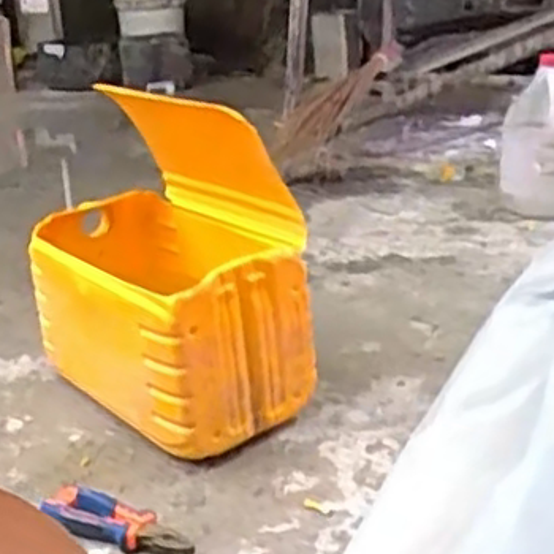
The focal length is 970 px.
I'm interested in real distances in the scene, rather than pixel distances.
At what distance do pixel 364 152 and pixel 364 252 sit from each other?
25.07 inches

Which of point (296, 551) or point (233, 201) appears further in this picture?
point (233, 201)

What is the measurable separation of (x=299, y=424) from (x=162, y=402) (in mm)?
194

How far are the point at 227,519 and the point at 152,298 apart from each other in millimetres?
262

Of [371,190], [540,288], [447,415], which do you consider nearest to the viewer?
[447,415]

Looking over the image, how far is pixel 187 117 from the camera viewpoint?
1.202 m

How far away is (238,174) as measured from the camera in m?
1.242

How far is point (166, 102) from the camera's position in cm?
120.9

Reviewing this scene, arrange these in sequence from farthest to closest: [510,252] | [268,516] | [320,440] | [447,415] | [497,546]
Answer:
[510,252], [320,440], [268,516], [447,415], [497,546]

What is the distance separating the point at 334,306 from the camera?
1.676m

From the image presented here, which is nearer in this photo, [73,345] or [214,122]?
[214,122]

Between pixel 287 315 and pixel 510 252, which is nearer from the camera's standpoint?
pixel 287 315

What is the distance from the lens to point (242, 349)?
1.178 meters

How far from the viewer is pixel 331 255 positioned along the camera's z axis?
6.104ft

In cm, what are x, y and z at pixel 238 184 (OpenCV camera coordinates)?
(-5.1, -12.3, 127.8)

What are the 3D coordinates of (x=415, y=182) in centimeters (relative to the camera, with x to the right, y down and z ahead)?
(31.8, -21.8, 224.8)

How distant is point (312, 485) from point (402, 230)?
871 millimetres

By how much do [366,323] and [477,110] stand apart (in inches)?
51.32

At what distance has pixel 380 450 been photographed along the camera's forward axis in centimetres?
122.2

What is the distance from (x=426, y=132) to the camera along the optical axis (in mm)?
2685

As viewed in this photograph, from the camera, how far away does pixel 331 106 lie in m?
2.186

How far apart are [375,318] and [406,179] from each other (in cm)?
72.7

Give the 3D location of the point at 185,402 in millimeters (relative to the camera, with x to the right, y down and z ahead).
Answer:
(-108, 149, 1156)
